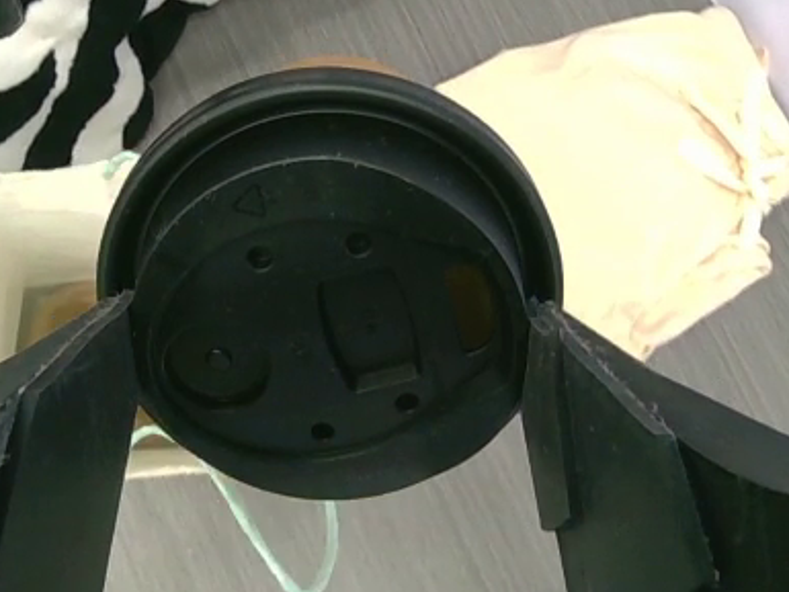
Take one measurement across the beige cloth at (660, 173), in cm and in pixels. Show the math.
Physical size ≈ 25.0 cm
Endpoints: (580, 34), (732, 298)
Size in pixels = √((732 − 580)² + (298 − 34)²) = 305 px
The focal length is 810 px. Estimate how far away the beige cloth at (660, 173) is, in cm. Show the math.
Depth = focal length × physical size / size in pixels = 810 × 25.0 / 305 = 66.4 cm
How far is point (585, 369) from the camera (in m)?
0.116
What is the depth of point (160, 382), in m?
0.148
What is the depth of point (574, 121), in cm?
63.4
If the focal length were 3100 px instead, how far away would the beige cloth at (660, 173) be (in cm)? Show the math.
Depth = focal length × physical size / size in pixels = 3100 × 25.0 / 305 = 254.1 cm
